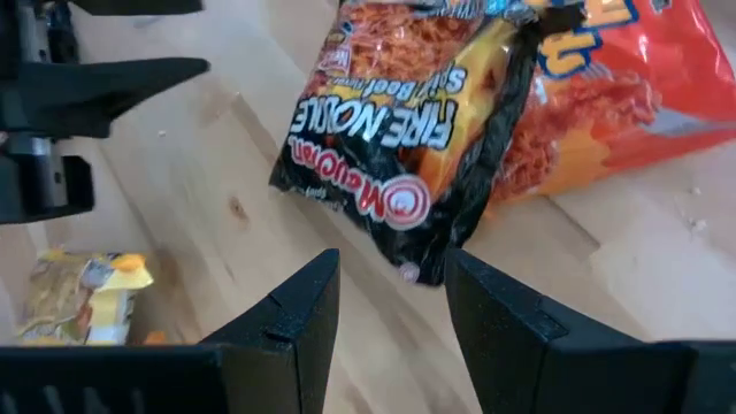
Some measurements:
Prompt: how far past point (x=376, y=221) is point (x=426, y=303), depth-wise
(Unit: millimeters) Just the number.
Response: 35

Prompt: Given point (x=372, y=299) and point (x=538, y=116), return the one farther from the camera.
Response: point (x=372, y=299)

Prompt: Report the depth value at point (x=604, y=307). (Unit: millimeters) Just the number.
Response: 171

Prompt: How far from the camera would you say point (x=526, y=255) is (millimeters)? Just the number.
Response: 185

